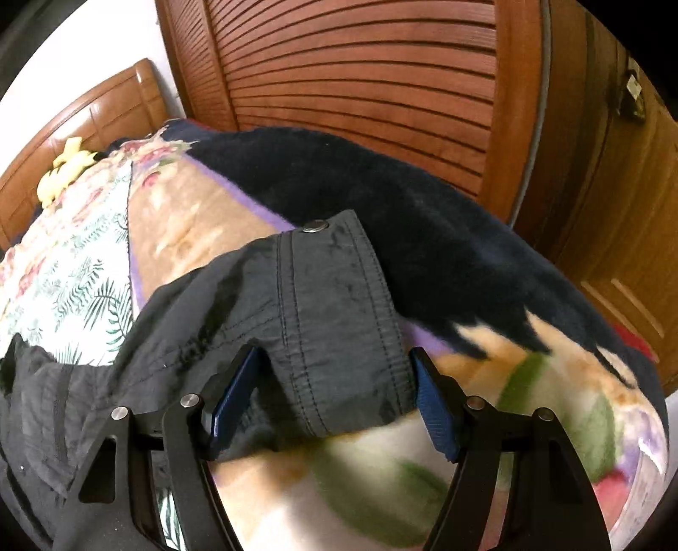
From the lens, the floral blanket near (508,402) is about 96 mm away.
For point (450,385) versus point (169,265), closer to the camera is point (450,385).
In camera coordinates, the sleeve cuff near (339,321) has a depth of 113 mm.
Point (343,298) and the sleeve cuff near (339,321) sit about 12 mm from each other.
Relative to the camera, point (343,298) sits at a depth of 120 mm.
